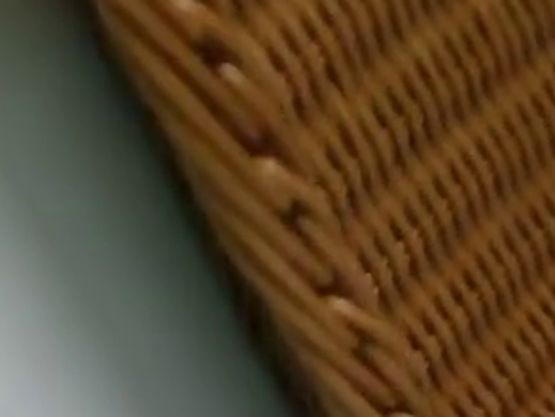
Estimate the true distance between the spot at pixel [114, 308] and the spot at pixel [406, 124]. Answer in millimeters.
86 millimeters
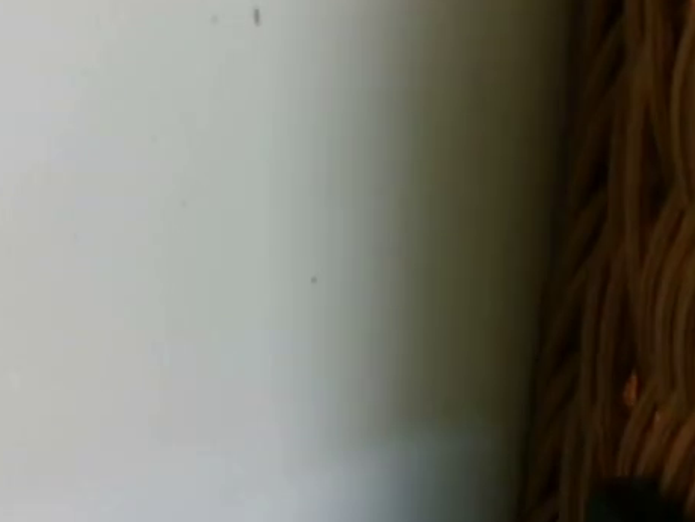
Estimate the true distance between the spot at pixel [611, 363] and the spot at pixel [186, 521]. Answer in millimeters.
58 millimeters
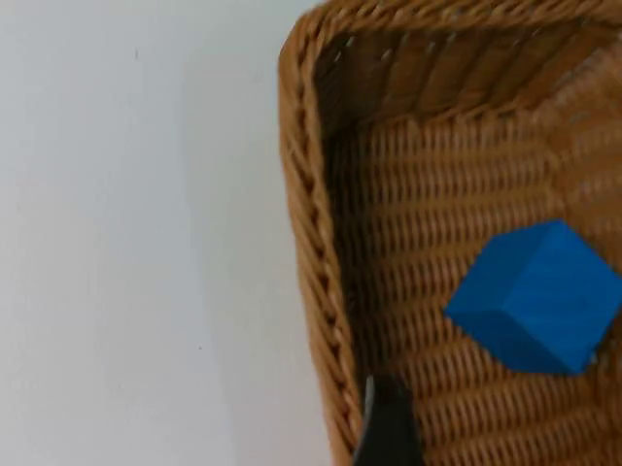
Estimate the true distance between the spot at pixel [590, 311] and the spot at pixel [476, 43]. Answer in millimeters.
128 millimeters
